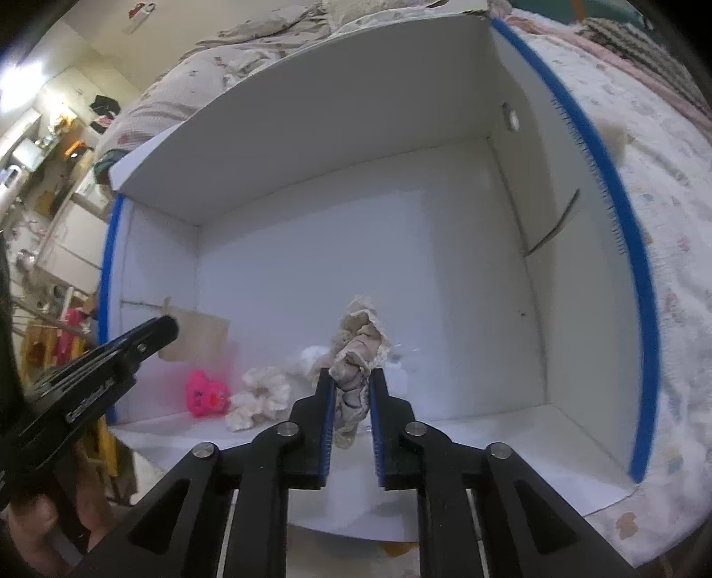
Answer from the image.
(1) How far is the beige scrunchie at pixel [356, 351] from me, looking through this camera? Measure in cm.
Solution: Maybe 12.6 centimetres.
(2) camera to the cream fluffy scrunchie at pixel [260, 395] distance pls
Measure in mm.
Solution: The depth is 204 millimetres.
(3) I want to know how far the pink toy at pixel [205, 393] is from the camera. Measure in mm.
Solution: Close to 214 millimetres.
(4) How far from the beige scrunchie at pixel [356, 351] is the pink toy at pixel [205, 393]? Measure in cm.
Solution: My estimate is 17.2 centimetres.
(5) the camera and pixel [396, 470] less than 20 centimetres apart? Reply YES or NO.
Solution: YES.
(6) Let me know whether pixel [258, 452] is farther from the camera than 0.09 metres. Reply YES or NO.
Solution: NO.
